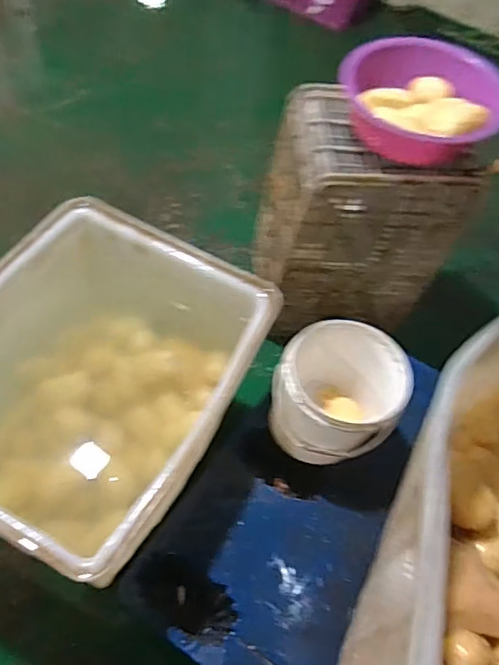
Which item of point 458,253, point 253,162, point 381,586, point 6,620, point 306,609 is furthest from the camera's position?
point 253,162

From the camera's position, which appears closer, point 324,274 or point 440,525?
point 440,525

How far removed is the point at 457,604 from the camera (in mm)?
967

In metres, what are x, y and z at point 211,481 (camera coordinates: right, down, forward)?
(-0.099, 0.375, 1.334)

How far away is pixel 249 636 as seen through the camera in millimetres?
1147

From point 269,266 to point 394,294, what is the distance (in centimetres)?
36.8

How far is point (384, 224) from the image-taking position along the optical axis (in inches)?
60.78

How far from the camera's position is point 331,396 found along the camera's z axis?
1444mm

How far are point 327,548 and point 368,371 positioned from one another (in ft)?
1.427

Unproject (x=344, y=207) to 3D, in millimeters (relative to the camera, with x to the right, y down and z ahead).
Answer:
(223, -301, 1499)

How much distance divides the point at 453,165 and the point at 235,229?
126.7cm

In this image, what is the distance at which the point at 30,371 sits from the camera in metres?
1.321

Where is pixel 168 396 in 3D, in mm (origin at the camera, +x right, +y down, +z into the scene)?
(-200, 158, 1295)

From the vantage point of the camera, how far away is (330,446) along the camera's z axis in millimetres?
1333

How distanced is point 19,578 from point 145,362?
2.306ft

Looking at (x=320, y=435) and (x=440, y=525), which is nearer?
(x=440, y=525)

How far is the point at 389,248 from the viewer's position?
5.174 ft

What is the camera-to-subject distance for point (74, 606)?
141.0 centimetres

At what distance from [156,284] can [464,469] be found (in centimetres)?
83.5

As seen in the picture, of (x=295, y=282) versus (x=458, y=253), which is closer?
(x=295, y=282)

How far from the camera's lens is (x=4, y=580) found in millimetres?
1348

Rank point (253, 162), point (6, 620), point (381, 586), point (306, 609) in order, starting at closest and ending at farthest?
point (381, 586), point (306, 609), point (6, 620), point (253, 162)

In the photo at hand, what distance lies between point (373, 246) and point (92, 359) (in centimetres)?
80.6
